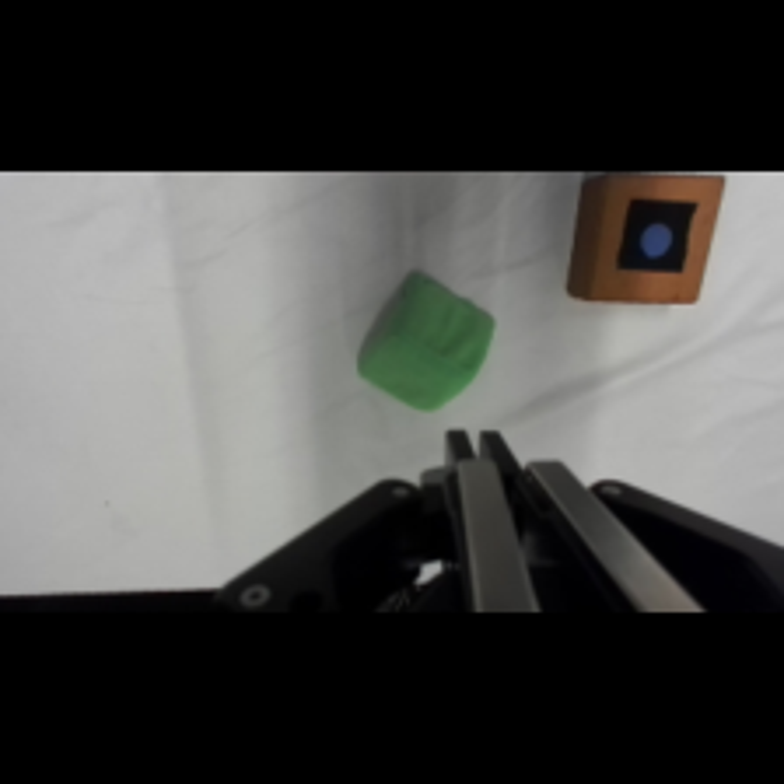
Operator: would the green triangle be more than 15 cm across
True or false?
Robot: False
